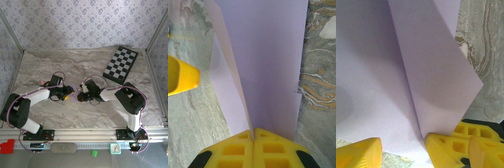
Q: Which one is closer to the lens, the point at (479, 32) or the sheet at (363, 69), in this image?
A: Going with the sheet at (363, 69).
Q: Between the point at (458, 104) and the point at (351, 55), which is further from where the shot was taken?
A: Farther: the point at (458, 104)
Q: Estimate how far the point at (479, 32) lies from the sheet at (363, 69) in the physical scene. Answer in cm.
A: Close to 11.3 centimeters.
